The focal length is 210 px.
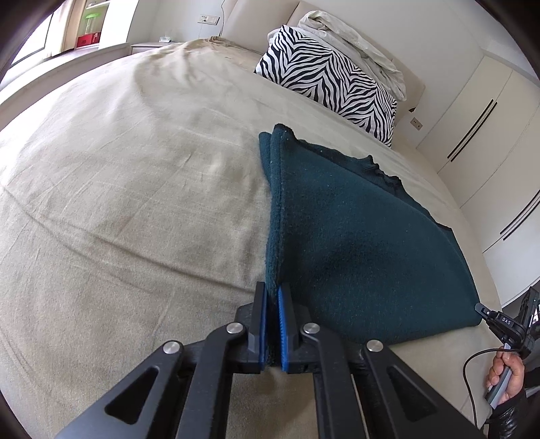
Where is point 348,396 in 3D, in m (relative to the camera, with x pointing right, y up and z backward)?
(0.023, -0.047, -0.043)

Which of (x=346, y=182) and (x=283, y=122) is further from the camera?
(x=283, y=122)

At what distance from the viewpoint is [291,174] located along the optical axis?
199mm

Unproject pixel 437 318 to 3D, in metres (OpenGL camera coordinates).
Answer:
(0.219, -0.109, -0.189)

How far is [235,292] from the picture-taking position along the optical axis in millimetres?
123

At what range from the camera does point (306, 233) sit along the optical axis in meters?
0.16

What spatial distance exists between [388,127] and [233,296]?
0.86 meters

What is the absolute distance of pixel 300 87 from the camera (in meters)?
0.57

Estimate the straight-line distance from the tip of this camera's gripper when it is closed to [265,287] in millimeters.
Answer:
10

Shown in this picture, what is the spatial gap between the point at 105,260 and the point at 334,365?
12.7 cm

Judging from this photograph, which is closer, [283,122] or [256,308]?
[256,308]

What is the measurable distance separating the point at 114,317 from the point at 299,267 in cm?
12.3

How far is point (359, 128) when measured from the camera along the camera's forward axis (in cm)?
59.2

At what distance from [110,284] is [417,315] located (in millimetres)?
277

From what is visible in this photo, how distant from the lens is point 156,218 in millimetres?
123

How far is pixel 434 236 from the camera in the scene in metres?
0.28

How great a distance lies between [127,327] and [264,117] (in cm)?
33.1

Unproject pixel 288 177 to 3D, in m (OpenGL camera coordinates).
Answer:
(0.018, 0.056, -0.194)

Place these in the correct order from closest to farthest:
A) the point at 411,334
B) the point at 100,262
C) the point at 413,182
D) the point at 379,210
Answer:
1. the point at 100,262
2. the point at 411,334
3. the point at 379,210
4. the point at 413,182

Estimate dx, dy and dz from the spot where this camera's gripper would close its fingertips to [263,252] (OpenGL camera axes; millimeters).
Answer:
(-5, 22, -19)

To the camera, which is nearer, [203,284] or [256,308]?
[256,308]

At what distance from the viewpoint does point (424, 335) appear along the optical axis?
17.2 centimetres

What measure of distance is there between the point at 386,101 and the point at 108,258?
0.97 m

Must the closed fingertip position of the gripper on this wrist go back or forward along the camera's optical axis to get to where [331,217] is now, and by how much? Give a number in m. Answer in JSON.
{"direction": "forward", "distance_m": 0.057}

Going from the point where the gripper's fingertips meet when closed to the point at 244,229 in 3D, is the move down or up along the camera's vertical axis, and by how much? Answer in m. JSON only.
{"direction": "up", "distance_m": 0.039}

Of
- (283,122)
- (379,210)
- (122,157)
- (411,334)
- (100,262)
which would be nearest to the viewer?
(100,262)

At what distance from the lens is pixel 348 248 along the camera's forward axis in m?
0.17
